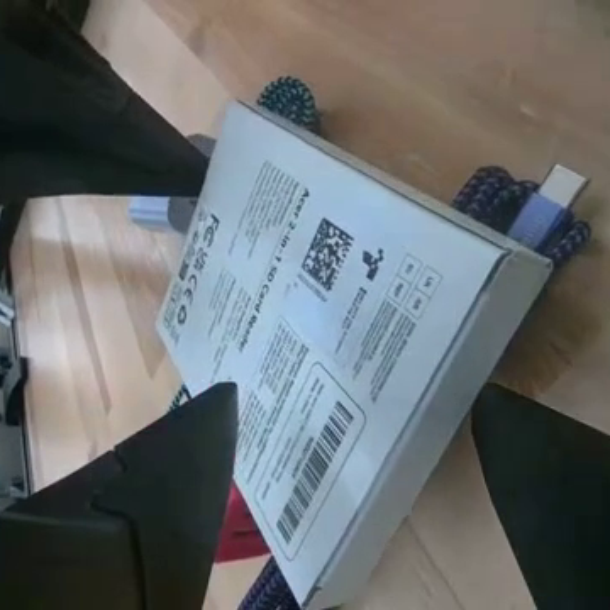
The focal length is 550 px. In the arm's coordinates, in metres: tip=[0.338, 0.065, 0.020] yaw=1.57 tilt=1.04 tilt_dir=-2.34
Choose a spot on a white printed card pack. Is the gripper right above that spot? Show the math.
White printed card pack: at (338, 341)
Going straight down, the gripper lands at: (358, 403)
Error right in the picture ≈ -0.003 m
Error up in the picture ≈ 0.012 m
Picture right, in the arm's axes = (cos(yaw), sin(yaw)) = (cos(1.57), sin(1.57)) = (0.001, 1.000)
Picture up, in the arm's axes = (-sin(yaw), cos(yaw)) = (-1.000, 0.001)
Move = error right × picture right + error up × picture up = -0.003 × (0.001, 1.000) + 0.012 × (-1.000, 0.001) = (-0.012, -0.003) m
New position = tip + move = (0.338, 0.065) + (-0.012, -0.003) = (0.326, 0.062) m
Distance to move = √((-0.012)² + (-0.003)²) = 0.012 m
Lined up (within 0.02 m)? 0.012 < 0.02, so yes
